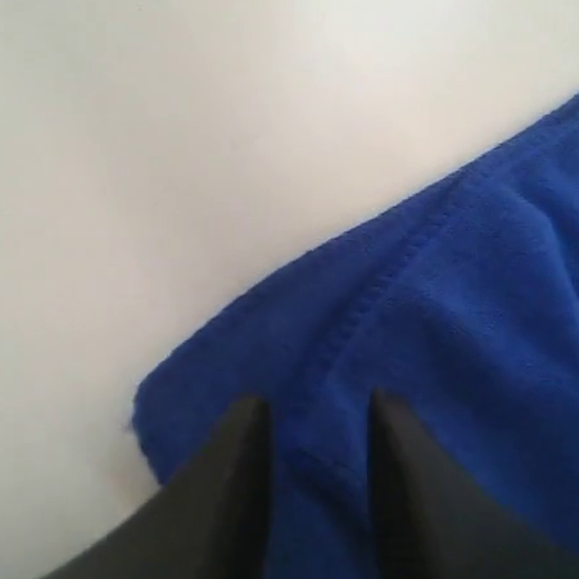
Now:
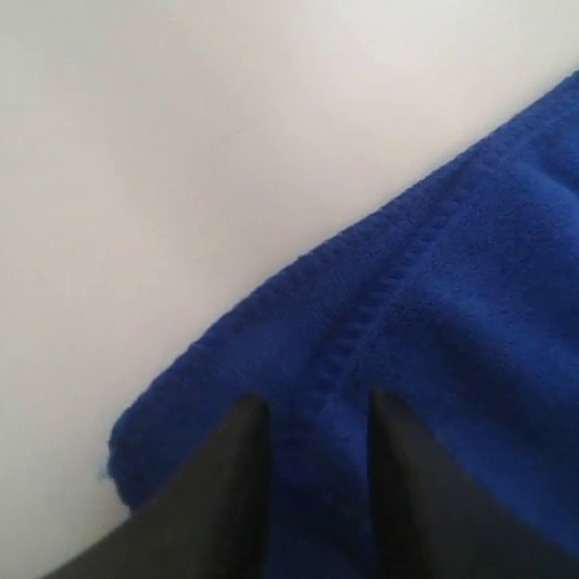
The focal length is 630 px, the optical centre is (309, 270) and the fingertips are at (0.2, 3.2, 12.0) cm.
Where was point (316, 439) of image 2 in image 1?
[316, 408]
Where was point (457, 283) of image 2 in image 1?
[443, 284]
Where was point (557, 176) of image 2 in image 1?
[533, 199]
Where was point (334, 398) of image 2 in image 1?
[333, 375]
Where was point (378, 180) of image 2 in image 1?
[371, 192]
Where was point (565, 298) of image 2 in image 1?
[533, 305]
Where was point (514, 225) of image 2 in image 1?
[494, 238]
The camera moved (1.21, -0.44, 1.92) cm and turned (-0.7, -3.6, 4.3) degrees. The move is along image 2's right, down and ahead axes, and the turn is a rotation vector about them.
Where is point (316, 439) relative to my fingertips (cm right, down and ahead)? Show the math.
In image 1: (316, 408)
Lens distortion: small
Without the rotation = (316, 408) rotated by (0.7, 3.6, -4.3) degrees = (366, 398)
Shift in x = 366 - 316 = 50 px
Pixels from centre = 366 - 309 = 57 px
Depth = (focal length · move right - pixels from centre · move ahead) / shift = (630 · 1.21 - 57 · 1.92) / 50 = (762.3 - 109.44) / 50 = 652.86 / 50 = 13.1 cm
Right of the camera = (x - centre x) · depth / focal length = (316 - 309) · 13.1 / 630 = 0.1 cm
Down from the camera = (y - centre y) · depth / focal length = (439 - 270) · 13.1 / 630 = 3.5 cm
From the fingertips = (right, down, depth) - fingertips = (0.1, 3.5, 13.1) - (0.2, 3.2, 12.0) = (-0.1, 0.3, 1.1) cm
Is that point where the fingertips would close? maybe
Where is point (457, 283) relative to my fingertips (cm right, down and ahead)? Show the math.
In image 1: (443, 284)
Lens distortion: small
Without the rotation = (443, 284) rotated by (0.7, 3.6, -4.3) degrees = (485, 265)
Shift in x = 485 - 457 = 28 px
Pixels from centre = 485 - 309 = 176 px
Depth = (focal length · move right - pixels from centre · move ahead) / shift = (630 · 1.21 - 176 · 1.92) / 28 = (762.3 - 337.92) / 28 = 424.38 / 28 = 15.2 cm
Right of the camera = (x - centre x) · depth / focal length = (457 - 309) · 15.2 / 630 = 3.6 cm
Down from the camera = (y - centre y) · depth / focal length = (283 - 270) · 15.2 / 630 = 0.3 cm
From the fingertips = (right, down, depth) - fingertips = (3.6, 0.3, 15.2) - (0.2, 3.2, 12.0) = (3.4, -2.9, 3.2) cm
Is that point where the fingertips would close? no
